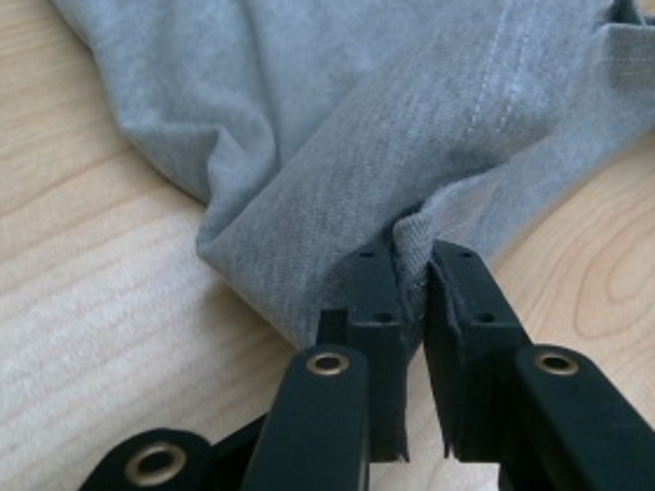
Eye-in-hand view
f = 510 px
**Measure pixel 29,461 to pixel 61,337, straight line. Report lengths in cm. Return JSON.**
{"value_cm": 2.7}

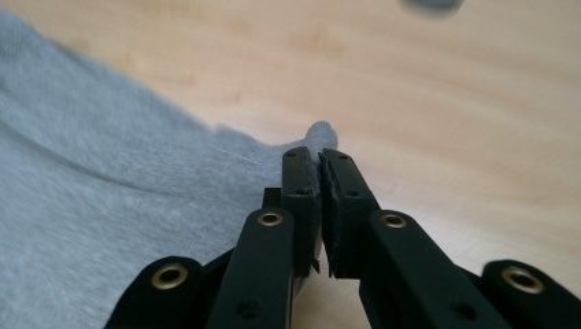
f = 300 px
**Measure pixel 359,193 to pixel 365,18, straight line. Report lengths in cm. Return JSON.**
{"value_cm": 18.4}

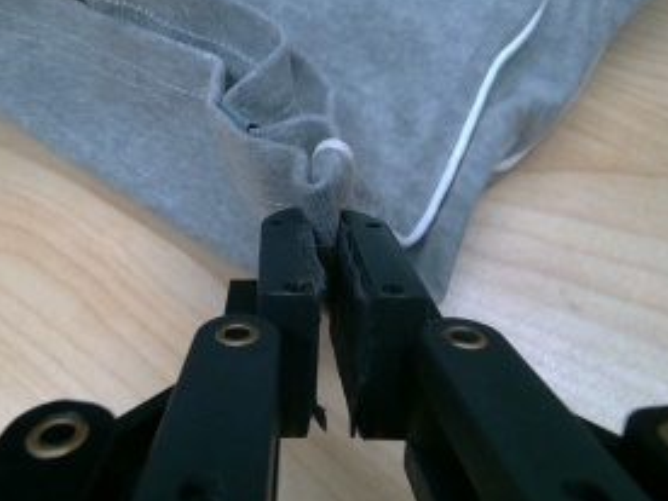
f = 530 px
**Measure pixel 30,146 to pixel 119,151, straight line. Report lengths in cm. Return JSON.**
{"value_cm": 4.2}

